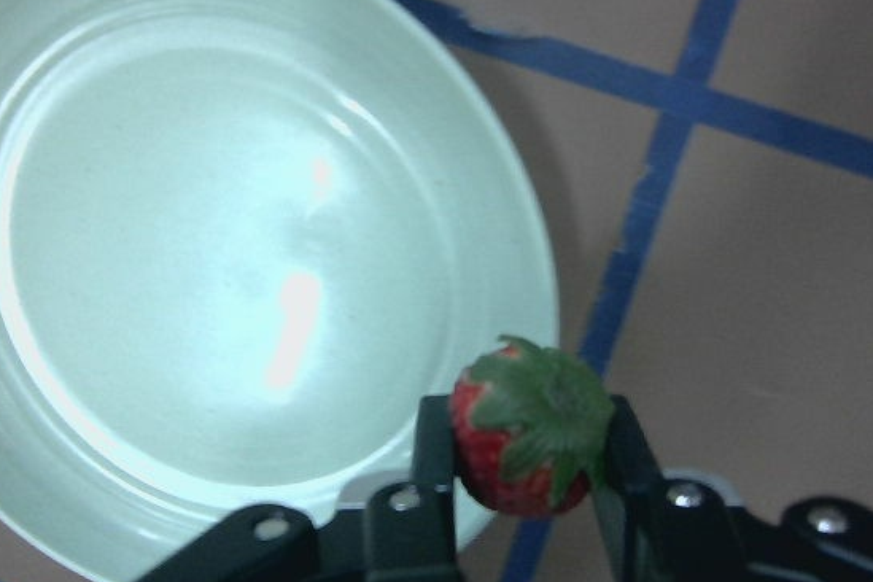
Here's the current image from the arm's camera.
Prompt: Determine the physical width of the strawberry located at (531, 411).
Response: Around 2.8 cm, I'd say.

